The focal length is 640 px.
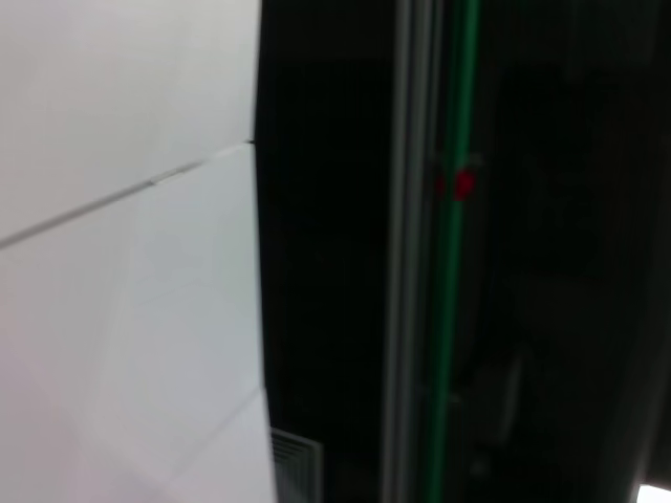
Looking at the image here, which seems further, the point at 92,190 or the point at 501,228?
the point at 501,228

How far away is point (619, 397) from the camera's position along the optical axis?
8.280ft

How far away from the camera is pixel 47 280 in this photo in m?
0.579

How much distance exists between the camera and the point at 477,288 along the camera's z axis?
2.598m

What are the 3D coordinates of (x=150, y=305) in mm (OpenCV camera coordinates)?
(-197, 56, 709)

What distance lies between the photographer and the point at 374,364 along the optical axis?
279.0 cm

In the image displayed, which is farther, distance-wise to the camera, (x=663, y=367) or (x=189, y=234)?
(x=663, y=367)

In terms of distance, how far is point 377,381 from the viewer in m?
2.813

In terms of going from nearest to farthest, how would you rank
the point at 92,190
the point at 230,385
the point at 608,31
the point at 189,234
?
the point at 92,190
the point at 189,234
the point at 230,385
the point at 608,31

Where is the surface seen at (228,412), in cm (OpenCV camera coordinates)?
(-14.1, 22.1, 89.3)

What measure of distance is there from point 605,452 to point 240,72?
2426mm

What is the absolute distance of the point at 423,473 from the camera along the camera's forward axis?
2.880 meters

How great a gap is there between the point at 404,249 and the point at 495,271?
14.85 inches

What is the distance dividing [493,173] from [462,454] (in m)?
1.279

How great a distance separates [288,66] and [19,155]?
209.4 cm

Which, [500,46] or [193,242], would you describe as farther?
[500,46]

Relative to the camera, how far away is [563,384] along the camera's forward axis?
8.534 feet

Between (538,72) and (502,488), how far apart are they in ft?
5.936

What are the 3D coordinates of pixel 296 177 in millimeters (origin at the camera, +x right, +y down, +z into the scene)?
(-137, -322, 2665)

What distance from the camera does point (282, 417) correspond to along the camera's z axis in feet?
10.346

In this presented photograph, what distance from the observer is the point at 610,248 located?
2370 millimetres

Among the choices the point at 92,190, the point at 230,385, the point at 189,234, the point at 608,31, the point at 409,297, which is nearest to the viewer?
the point at 92,190

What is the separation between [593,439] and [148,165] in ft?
8.116
